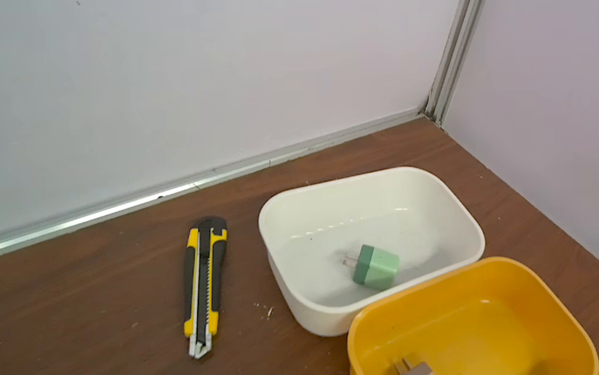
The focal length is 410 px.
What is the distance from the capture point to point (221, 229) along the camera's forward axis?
50.1 centimetres

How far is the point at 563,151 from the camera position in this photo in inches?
22.82

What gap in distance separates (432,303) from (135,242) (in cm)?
33.6

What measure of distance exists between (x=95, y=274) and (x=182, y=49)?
23.6 cm

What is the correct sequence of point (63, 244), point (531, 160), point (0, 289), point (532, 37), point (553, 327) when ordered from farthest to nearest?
point (531, 160)
point (532, 37)
point (63, 244)
point (0, 289)
point (553, 327)

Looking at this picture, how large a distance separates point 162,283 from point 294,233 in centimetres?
14.7

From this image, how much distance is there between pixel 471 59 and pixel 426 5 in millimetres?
128

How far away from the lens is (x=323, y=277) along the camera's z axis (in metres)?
0.472

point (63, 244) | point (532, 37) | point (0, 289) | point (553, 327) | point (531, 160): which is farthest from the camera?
point (531, 160)

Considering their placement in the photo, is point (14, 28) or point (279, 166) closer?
point (14, 28)

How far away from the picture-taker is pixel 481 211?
57.7 cm

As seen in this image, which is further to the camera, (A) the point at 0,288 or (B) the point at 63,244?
(B) the point at 63,244

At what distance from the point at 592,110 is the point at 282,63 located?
1.461 feet

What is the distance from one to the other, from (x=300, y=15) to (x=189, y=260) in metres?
0.304

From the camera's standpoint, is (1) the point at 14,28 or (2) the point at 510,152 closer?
(1) the point at 14,28

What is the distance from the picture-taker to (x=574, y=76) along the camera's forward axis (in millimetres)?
543

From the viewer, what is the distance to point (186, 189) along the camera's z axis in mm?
569

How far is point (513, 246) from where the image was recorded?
1.731 feet

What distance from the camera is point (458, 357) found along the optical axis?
0.402 meters

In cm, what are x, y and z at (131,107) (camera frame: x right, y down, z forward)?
(-16.7, -7.5, 50.1)

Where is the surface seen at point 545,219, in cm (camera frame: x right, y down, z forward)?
(39.0, 4.5, 57.5)

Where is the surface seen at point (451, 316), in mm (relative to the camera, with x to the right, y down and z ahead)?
(177, 141, 437)

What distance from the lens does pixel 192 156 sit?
573 millimetres
